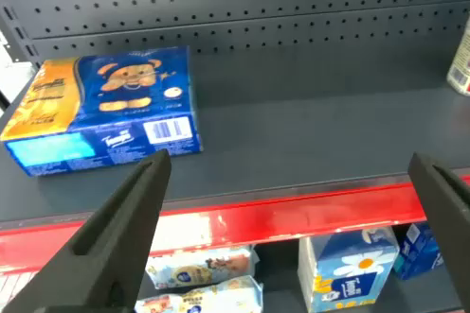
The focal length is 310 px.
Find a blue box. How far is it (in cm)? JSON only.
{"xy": [105, 112], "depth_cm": 27.0}
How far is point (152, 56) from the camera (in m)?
0.345
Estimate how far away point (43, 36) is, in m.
0.427
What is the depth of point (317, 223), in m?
0.266
